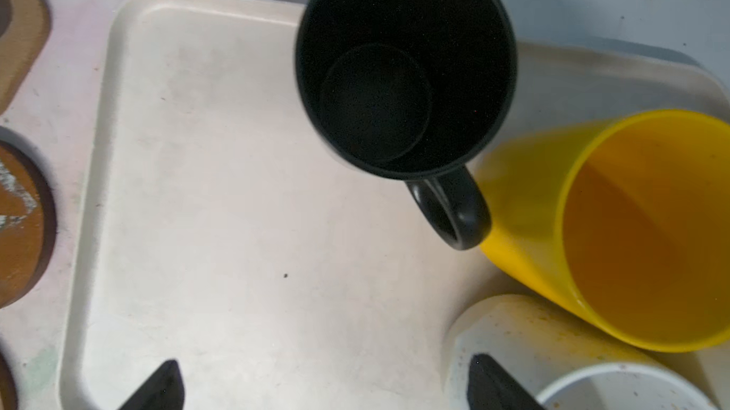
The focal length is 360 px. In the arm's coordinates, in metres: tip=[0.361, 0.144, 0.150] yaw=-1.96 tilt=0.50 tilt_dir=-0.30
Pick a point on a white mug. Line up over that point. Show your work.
White mug: at (559, 361)
Where the gripper would land: (327, 262)
Error right in the picture ≈ 0.093 m
Error up in the picture ≈ -0.018 m
Picture right, in the arm's axes = (cos(yaw), sin(yaw)) = (cos(-1.96), sin(-1.96)) = (-0.379, -0.925)
Picture up, in the arm's axes = (-sin(yaw), cos(yaw)) = (0.925, -0.379)
Move = error right · picture right + error up · picture up = 0.093 · (-0.379, -0.925) + (-0.018) · (0.925, -0.379) = (-0.052, -0.079) m
New position = tip + move = (0.361, 0.144) + (-0.052, -0.079) = (0.309, 0.065) m
Length of the move = √((-0.052)² + (-0.079)²) = 0.095 m
Lined up before moving (within 0.02 m)? 0.095 ≥ 0.02, so no
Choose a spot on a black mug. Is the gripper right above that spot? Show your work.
Black mug: at (406, 53)
Where the gripper would land: (327, 262)
Error right in the picture ≈ 0.049 m
Error up in the picture ≈ 0.121 m
Picture right, in the arm's axes = (cos(yaw), sin(yaw)) = (cos(-1.96), sin(-1.96)) = (-0.379, -0.925)
Picture up, in the arm's axes = (-sin(yaw), cos(yaw)) = (0.925, -0.379)
Move = error right · picture right + error up · picture up = 0.049 · (-0.379, -0.925) + 0.121 · (0.925, -0.379) = (0.093, -0.091) m
New position = tip + move = (0.361, 0.144) + (0.093, -0.091) = (0.454, 0.053) m
Length of the move = √(0.093² + (-0.091)²) = 0.130 m
Lined up (within 0.02 m)? 0.130 ≥ 0.02, so no
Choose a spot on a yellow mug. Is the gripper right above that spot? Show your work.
Yellow mug: at (682, 261)
Where the gripper would land: (327, 262)
Error right in the picture ≈ 0.152 m
Error up in the picture ≈ 0.016 m
Picture right, in the arm's axes = (cos(yaw), sin(yaw)) = (cos(-1.96), sin(-1.96)) = (-0.379, -0.925)
Picture up, in the arm's axes = (-sin(yaw), cos(yaw)) = (0.925, -0.379)
Move = error right · picture right + error up · picture up = 0.152 · (-0.379, -0.925) + 0.016 · (0.925, -0.379) = (-0.043, -0.147) m
New position = tip + move = (0.361, 0.144) + (-0.043, -0.147) = (0.318, -0.003) m
Length of the move = √((-0.043)² + (-0.147)²) = 0.153 m
Lined up (within 0.02 m)? 0.153 ≥ 0.02, so no
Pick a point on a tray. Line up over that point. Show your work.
Tray: at (261, 264)
Where the gripper would land: (327, 262)
Error right in the picture ≈ -0.042 m
Error up in the picture ≈ -0.001 m
Picture right, in the arm's axes = (cos(yaw), sin(yaw)) = (cos(-1.96), sin(-1.96)) = (-0.379, -0.925)
Picture up, in the arm's axes = (-sin(yaw), cos(yaw)) = (0.925, -0.379)
Move = error right · picture right + error up · picture up = -0.042 · (-0.379, -0.925) + (-0.001) · (0.925, -0.379) = (0.015, 0.039) m
New position = tip + move = (0.361, 0.144) + (0.015, 0.039) = (0.376, 0.183) m
Length of the move = √(0.015² + 0.039²) = 0.042 m
Lined up before moving (within 0.02 m)? 0.042 ≥ 0.02, so no
